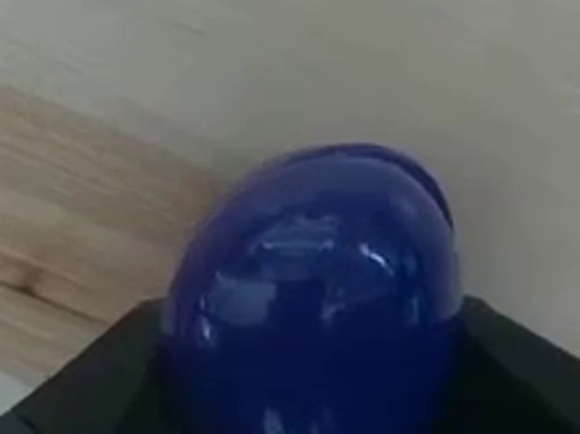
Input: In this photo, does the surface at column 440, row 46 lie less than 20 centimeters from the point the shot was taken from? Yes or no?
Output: yes
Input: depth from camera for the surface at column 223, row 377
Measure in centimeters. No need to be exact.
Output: 9 centimeters.
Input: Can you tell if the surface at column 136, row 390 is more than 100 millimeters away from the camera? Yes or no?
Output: no
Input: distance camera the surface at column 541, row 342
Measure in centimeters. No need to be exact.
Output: 9 centimeters or so.
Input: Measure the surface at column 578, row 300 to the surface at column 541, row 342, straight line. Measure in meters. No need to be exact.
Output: Best guess: 0.03 meters.
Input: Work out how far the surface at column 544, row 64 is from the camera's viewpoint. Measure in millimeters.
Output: The camera is 111 millimeters from the surface at column 544, row 64.
